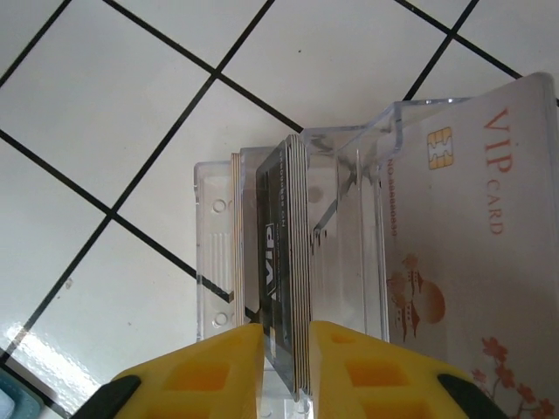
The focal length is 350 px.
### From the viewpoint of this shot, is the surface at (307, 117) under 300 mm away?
Yes.

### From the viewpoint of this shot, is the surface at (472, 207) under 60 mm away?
No.

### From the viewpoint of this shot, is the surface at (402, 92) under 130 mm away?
No.

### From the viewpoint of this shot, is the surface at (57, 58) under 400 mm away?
Yes.

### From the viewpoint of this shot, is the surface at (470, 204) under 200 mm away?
Yes.

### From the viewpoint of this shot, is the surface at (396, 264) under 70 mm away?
No.

